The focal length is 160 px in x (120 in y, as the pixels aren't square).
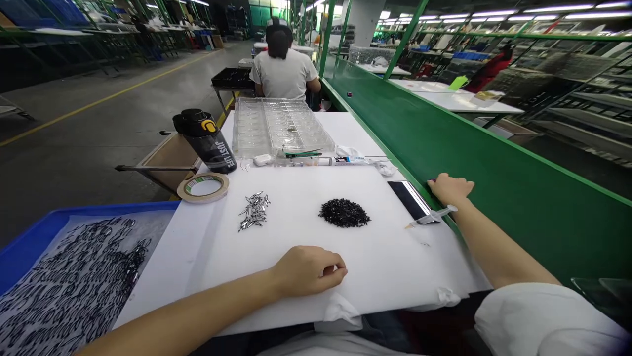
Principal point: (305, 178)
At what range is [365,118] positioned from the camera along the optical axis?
2.640 feet

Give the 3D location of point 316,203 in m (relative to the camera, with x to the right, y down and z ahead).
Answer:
(0.025, 0.076, 0.360)

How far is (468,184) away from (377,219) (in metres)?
0.282

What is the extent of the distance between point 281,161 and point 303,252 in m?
0.319

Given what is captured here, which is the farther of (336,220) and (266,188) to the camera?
(266,188)

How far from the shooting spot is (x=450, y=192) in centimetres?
38.0

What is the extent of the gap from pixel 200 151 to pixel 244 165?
0.120 m

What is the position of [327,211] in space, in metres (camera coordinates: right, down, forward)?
(0.049, 0.094, 0.340)

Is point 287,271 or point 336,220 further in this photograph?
point 336,220

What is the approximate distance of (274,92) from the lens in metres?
1.157

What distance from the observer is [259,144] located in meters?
0.533

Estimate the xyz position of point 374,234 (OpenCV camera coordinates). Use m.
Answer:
(0.138, 0.147, 0.312)

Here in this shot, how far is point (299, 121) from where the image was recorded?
2.144ft

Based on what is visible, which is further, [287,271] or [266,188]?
[266,188]

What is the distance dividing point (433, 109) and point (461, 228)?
996 mm

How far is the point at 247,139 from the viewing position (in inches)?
20.56

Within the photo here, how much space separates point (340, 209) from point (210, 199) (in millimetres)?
295

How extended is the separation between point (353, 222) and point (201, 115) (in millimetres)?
418

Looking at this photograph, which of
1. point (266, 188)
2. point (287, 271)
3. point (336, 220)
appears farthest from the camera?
point (266, 188)

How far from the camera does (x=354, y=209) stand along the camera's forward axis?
34.4 centimetres

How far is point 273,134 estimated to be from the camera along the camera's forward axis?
1.850 feet

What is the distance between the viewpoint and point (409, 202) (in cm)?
38.4

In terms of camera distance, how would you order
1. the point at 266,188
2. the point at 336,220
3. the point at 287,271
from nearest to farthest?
the point at 287,271, the point at 336,220, the point at 266,188
